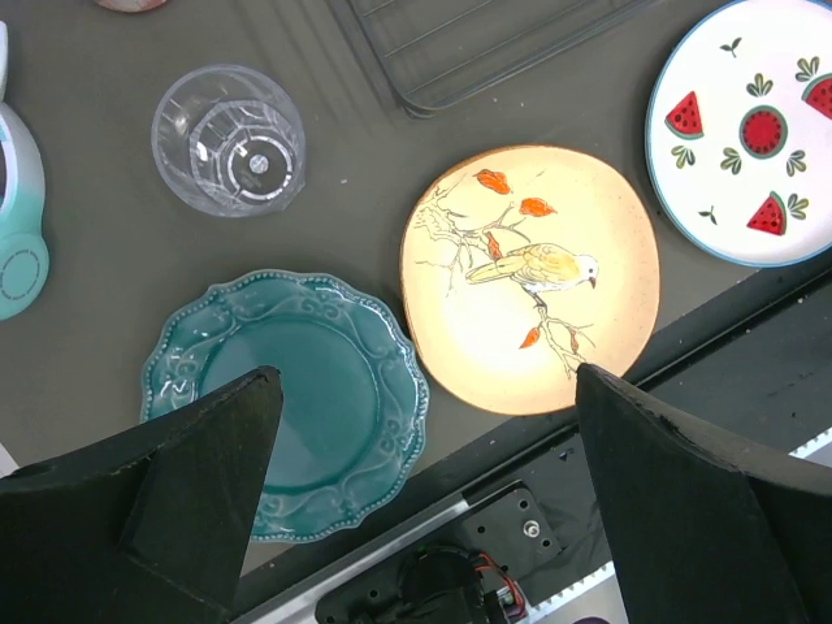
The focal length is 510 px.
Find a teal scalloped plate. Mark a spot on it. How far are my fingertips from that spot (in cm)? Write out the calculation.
Where the fingertips would meet: pixel (425, 378), depth ≈ 14.9 cm
Teal scalloped plate: pixel (351, 434), depth ≈ 38.9 cm
Ahead = object depth − fingertip depth = 38.9 − 14.9 = 24.0 cm
Right of the fingertips ≈ -5.5 cm
Down from the fingertips ≈ 7.4 cm
Distance = √(ahead² + right² + down²) = √(24.0² + (-5.5)² + 7.4²) = 25.7 cm
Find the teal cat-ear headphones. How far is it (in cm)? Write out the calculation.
Position in the image: (24, 256)
Edge pixels: (24, 126), (24, 308)
Span in the image = 308 − 126 = 182 px
Real span ≈ 12.2 cm
Distance from the camera = focal length × real span / span in the image = 510 × 12.2 / 182 = 34.2 cm
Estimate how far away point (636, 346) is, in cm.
39.1
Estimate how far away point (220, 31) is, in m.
0.357
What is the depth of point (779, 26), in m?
0.389
